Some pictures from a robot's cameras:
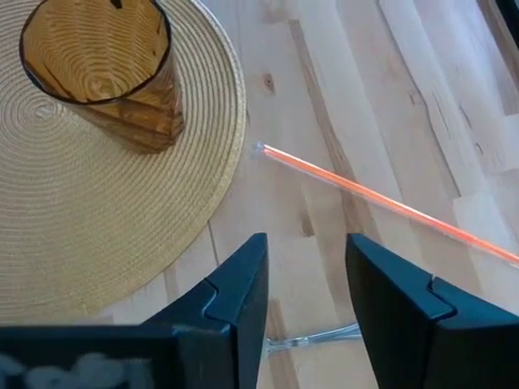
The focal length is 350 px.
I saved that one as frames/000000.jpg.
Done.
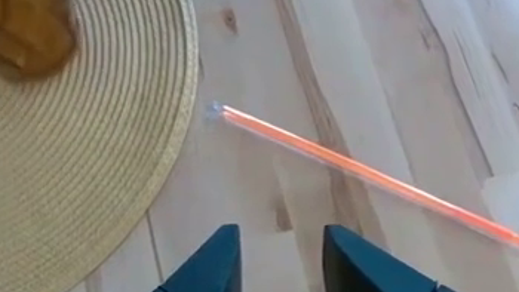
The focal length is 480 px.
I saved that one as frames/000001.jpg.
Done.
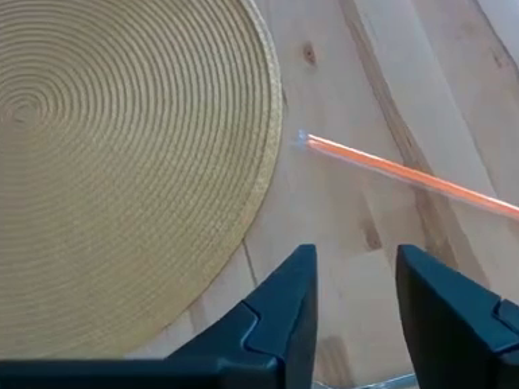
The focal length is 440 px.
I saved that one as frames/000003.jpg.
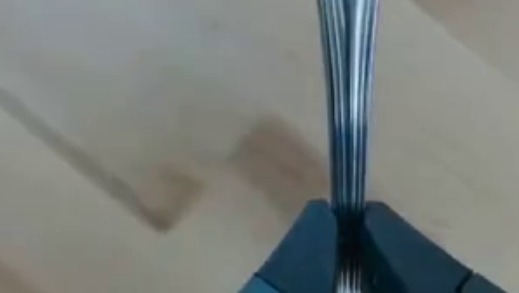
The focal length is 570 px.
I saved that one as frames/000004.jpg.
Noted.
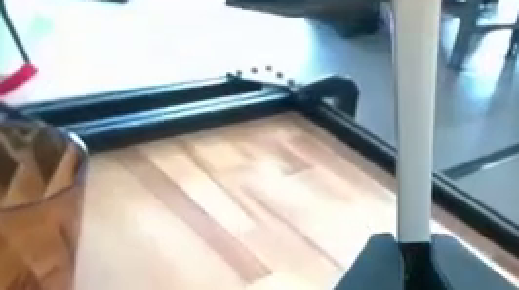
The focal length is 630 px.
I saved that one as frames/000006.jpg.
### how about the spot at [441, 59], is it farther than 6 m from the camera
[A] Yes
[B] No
B

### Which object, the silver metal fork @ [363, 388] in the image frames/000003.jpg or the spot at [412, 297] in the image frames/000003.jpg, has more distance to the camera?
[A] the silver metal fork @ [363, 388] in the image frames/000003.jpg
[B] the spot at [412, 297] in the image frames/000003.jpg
A

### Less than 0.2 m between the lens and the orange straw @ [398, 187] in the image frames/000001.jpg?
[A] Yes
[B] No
B

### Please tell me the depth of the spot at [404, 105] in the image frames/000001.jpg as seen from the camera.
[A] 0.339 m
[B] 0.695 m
A

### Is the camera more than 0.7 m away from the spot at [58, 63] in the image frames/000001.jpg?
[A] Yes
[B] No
B

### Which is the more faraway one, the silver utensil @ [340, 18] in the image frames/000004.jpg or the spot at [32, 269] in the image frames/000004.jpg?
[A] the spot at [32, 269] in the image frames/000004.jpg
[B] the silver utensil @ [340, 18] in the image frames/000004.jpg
A

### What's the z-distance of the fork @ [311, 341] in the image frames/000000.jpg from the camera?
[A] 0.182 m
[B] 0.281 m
B

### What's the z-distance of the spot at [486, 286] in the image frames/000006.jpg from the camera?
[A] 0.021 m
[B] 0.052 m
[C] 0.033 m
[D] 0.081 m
D

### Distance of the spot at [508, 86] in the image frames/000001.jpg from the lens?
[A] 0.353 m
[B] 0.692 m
A

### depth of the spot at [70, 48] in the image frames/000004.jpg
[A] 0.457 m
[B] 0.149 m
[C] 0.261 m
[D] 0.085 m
B

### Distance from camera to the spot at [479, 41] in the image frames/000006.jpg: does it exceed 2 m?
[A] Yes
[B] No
A

